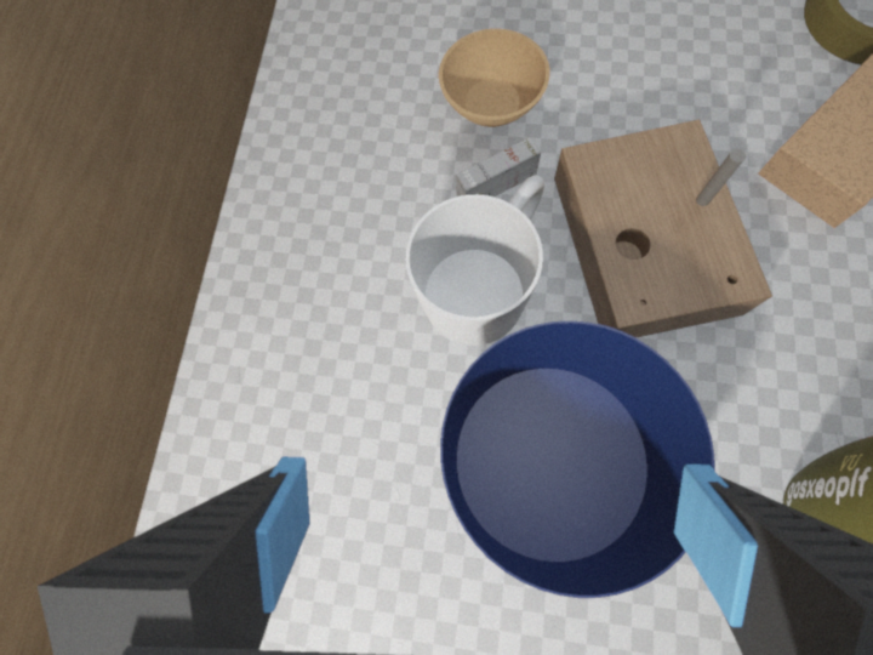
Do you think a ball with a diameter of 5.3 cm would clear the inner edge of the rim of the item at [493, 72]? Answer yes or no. Yes
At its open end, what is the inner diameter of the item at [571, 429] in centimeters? 12.8 cm
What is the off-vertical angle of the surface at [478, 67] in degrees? 33°
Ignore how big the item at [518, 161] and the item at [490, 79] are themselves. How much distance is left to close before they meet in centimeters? 1.8 cm
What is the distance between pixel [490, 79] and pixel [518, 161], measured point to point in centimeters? 9.8 cm
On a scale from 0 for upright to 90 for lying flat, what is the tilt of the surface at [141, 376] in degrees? 0°
